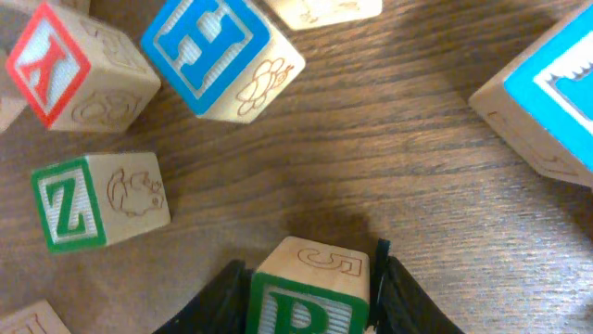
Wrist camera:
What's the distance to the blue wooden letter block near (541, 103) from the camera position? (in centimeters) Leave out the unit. 5.9
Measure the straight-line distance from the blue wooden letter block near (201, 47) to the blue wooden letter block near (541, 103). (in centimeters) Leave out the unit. 8.0
